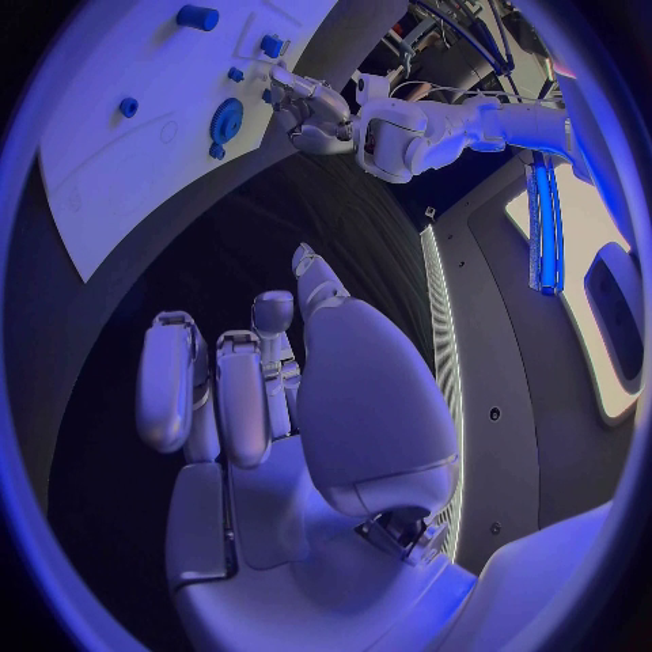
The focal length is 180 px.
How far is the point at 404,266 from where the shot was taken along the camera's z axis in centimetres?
160.5

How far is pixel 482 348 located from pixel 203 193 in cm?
175.8

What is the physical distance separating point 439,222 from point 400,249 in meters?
1.342

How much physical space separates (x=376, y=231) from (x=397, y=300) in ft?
1.762

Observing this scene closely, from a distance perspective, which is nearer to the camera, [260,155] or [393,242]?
[260,155]

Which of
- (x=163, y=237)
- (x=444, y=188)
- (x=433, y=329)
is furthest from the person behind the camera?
(x=444, y=188)

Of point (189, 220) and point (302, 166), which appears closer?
point (189, 220)

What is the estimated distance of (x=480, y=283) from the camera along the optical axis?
136.1 centimetres

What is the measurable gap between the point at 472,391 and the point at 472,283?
92.4cm

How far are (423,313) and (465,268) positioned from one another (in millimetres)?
726

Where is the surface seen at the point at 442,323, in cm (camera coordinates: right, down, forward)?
(115.9, -1.1, 152.4)

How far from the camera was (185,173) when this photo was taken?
0.603 feet

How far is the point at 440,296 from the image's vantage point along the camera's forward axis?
1.681 meters

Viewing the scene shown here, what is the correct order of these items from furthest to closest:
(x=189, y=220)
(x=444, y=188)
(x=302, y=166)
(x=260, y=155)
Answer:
(x=444, y=188)
(x=302, y=166)
(x=260, y=155)
(x=189, y=220)

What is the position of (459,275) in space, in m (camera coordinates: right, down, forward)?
(1.496, -0.434, 1.609)

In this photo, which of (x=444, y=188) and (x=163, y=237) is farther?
(x=444, y=188)

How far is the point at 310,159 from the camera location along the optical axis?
1.185 m

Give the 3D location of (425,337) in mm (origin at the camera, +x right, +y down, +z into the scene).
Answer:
(917, 85, 1443)

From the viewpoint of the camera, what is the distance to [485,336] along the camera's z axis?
3.700 ft

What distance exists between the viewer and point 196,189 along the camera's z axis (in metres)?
0.241

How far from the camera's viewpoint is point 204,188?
0.261 m

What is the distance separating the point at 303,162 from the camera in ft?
3.614

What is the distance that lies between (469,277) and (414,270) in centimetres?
59.3
